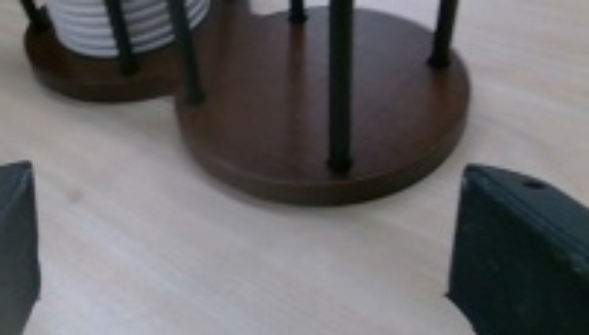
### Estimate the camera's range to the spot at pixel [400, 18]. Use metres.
0.267m

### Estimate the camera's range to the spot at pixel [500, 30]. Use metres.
0.276m

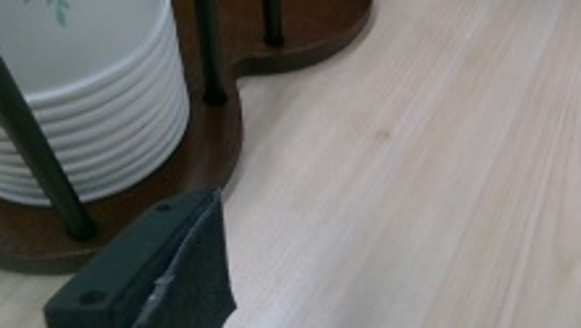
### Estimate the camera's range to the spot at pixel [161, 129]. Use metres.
0.184m

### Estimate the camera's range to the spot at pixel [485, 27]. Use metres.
0.257m

